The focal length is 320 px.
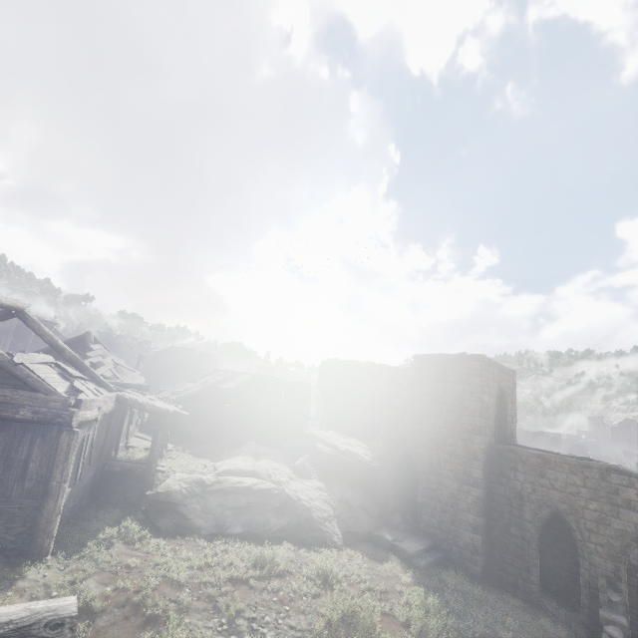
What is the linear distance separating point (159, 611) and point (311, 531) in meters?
7.86

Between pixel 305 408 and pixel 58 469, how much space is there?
68.7ft

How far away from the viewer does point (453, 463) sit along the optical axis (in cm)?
1677

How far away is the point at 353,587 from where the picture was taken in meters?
11.4

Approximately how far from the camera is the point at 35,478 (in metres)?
9.18

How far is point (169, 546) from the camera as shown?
11.2 meters

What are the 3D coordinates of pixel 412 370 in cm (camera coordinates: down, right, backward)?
(318, 578, -1978)

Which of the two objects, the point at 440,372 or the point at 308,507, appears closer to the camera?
the point at 308,507

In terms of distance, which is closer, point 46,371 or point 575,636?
point 46,371

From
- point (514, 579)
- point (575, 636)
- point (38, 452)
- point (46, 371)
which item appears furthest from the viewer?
point (514, 579)

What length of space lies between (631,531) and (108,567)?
1874cm

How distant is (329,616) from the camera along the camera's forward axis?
919cm

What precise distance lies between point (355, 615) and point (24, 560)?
942 cm

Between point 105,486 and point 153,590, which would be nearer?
point 153,590

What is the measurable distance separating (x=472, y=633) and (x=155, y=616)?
10043 mm

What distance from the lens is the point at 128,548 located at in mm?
10461

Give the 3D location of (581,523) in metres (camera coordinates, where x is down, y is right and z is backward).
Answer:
(8.74, 11.21, -13.62)

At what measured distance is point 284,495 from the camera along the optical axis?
15500mm

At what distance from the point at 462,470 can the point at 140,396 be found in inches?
659

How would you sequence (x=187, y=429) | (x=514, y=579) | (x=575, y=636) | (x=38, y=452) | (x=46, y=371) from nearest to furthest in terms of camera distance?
(x=38, y=452)
(x=46, y=371)
(x=575, y=636)
(x=514, y=579)
(x=187, y=429)

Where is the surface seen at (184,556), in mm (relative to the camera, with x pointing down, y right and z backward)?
(7936, -4476, -10648)

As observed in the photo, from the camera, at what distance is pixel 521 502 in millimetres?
15219

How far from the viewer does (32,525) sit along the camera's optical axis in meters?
8.95
